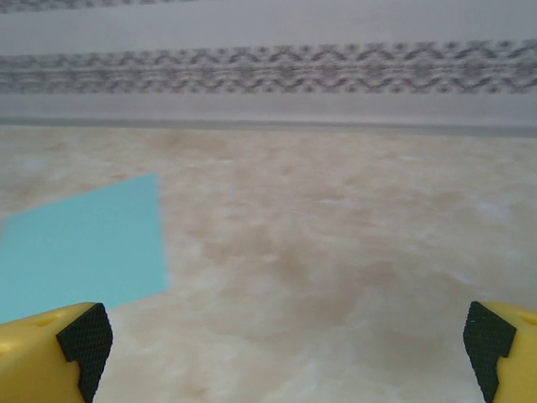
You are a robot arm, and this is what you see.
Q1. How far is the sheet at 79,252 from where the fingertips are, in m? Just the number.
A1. 0.388

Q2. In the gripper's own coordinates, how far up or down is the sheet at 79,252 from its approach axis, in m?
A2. down 0.175

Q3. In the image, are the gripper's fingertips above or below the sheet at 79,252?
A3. below

